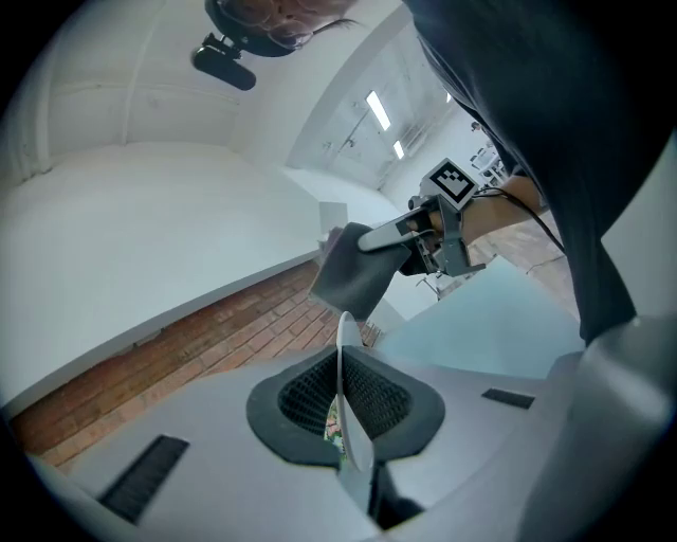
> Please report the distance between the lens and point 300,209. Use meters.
1.034 m
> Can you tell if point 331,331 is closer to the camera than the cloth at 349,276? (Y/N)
N
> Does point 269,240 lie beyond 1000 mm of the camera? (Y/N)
N
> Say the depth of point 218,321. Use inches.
21.1 in
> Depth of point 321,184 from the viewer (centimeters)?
122.4 cm
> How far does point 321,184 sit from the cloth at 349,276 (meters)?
1.224 m
